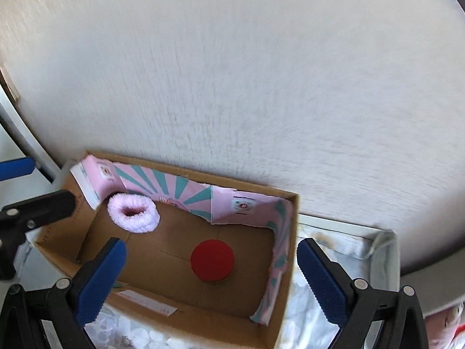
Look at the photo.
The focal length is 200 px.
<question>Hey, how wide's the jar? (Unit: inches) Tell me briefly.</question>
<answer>Around 1.9 inches across.</answer>
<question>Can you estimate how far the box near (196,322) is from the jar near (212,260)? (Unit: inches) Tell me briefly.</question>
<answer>Close to 2.8 inches.</answer>
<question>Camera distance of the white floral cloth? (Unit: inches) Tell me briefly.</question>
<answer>Roughly 7.5 inches.</answer>
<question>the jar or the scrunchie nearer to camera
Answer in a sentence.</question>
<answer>The closer one is the jar.</answer>
